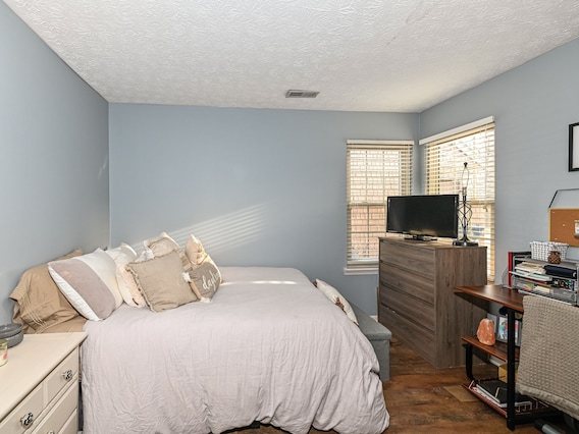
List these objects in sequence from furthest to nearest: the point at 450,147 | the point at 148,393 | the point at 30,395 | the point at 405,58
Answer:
the point at 450,147
the point at 405,58
the point at 148,393
the point at 30,395

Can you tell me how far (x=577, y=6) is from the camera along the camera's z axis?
6.62 ft

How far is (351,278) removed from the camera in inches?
164

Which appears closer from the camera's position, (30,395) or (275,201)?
(30,395)

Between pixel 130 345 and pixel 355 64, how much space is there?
2.63m

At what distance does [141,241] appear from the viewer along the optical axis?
3.74 meters

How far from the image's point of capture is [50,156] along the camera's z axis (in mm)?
2377

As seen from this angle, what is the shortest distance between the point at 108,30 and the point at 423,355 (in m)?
3.65

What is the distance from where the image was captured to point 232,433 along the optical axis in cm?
215

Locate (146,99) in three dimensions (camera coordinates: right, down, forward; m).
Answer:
(-1.55, -1.27, 3.54)

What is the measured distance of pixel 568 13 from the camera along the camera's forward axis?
2092 millimetres

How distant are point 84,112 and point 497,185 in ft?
12.6

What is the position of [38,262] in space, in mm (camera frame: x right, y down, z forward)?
(-1706, 307, 2199)

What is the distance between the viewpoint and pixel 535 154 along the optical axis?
8.98 ft

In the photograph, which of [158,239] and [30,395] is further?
[158,239]

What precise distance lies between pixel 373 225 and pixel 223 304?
2.47 meters

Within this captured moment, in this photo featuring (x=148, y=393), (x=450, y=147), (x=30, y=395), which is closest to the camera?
(x=30, y=395)

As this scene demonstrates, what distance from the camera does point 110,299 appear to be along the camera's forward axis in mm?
2150

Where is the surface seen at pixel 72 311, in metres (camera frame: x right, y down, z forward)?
(-1.36, 0.59, 2.04)

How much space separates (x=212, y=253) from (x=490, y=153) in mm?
3033

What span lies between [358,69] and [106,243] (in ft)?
10.2

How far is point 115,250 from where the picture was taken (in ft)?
9.01

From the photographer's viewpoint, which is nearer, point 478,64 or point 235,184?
point 478,64
